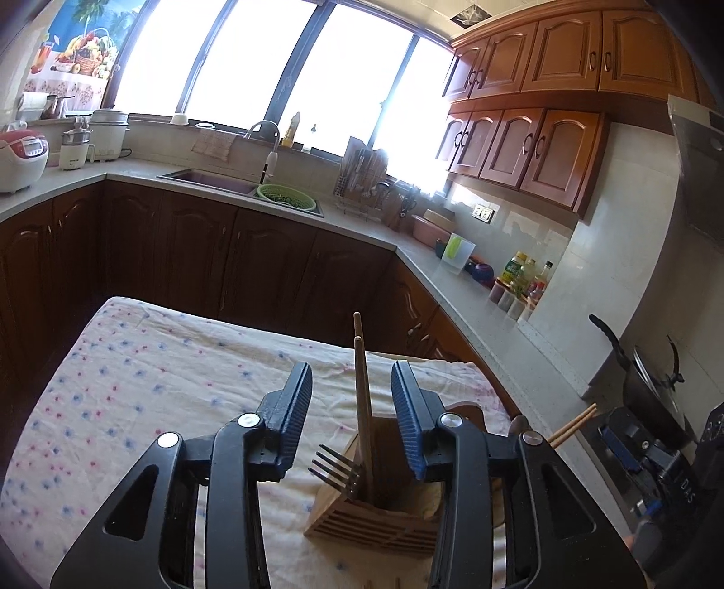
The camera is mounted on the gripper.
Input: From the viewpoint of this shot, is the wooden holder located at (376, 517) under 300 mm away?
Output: Yes
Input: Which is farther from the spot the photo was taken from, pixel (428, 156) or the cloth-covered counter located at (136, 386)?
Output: Pixel (428, 156)
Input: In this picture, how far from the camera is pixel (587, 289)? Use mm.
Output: Approx. 619 mm
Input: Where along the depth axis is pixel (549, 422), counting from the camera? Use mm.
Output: Approx. 411 mm
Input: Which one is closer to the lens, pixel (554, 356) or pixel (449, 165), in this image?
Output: Pixel (554, 356)
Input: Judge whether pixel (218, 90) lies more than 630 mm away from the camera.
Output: Yes
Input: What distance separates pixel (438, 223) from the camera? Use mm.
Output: Approx. 1553 mm
